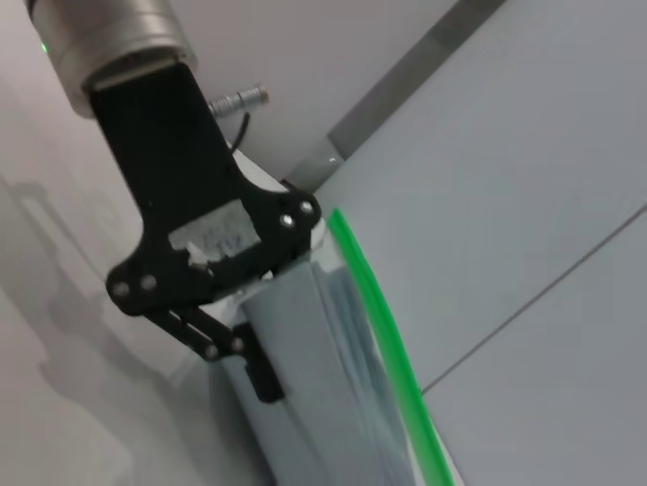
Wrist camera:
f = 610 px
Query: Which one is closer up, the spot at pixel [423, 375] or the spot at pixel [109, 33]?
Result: The spot at pixel [109, 33].
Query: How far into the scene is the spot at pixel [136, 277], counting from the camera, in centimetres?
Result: 20.6 cm.
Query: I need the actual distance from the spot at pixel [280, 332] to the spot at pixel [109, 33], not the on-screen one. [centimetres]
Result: 11.8 cm.
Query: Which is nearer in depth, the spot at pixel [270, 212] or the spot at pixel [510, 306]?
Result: The spot at pixel [270, 212].
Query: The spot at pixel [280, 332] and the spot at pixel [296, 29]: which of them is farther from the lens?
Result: The spot at pixel [296, 29].
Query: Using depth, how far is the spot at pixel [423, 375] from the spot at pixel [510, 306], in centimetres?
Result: 10.3 cm.
